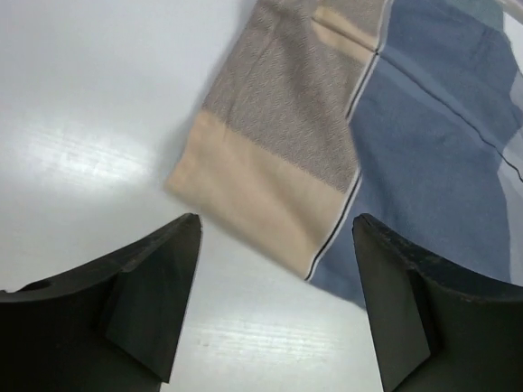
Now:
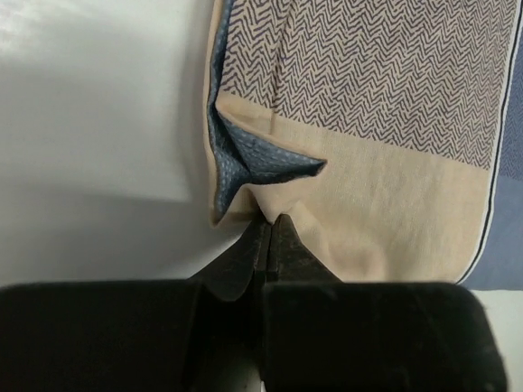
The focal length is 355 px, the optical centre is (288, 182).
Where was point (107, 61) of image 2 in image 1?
[116, 208]
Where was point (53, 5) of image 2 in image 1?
[99, 188]
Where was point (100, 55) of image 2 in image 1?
[114, 206]
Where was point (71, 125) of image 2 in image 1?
[98, 234]
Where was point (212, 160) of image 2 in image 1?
moved
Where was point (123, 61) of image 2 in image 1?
[123, 208]
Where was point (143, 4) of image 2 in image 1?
[134, 185]
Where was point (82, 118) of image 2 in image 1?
[103, 231]
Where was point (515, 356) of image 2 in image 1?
out of view
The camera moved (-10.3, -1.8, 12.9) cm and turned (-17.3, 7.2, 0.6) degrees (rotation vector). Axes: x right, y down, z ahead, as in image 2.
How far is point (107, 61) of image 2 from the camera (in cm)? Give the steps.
Same point in image 1: (116, 208)
Lens distortion: small
Without the rotation = (116, 208) rotated by (17.3, -7.2, -0.6) degrees = (51, 99)
Shift in x = 51 - 107 = -56 px
Pixels from centre = 51 - 288 = -237 px
Depth = (focal length * move right - pixels from centre * move ahead) / shift = (355 * (-10.3) - (-237) * 12.9) / (-56) = (-3656.5 - (-3057.3)) / (-56) = -599.2 / (-56) = 10.7 cm
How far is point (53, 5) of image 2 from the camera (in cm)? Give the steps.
Same point in image 1: (99, 188)
Lens distortion: small
Without the rotation = (99, 188) rotated by (17.3, -7.2, -0.6) degrees = (27, 76)
Shift in y = 76 - 5 = 71 px
Pixels from centre = 76 - 182 = -106 px
Depth = (focal length * move down - pixels from centre * move ahead) / shift = (355 * (-1.8) - (-106) * 12.9) / 71 = (-639 - (-1367.4)) / 71 = 728.4 / 71 = 10.3 cm
